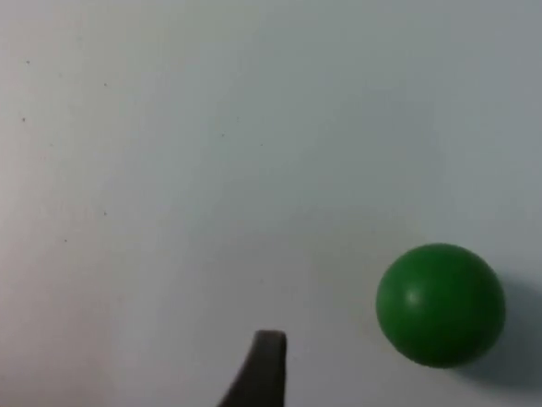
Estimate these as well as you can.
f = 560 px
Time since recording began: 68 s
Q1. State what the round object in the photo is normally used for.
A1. A ball is normally used for play or games.

Q2. What is the depth value of pixel <244, 266>?
A2. 23.3 centimetres

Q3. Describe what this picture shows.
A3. A shiny green ball rests on a pale, lightly speckled surface, with a blurry dark shape poking in at the bottom edge.

Q4. Note to self: check how much farther pixel <159, 76> is from the camera than pixel <512, 249>.
A4. 4.1 centimetres

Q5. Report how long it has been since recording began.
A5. 68 seconds

Q6. Is it the green ball located at <441, 304> or the white worktop located at <209, 149> that's closer to the camera?
A6. the green ball

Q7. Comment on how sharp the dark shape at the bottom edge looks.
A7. It is blurry and out of focus.

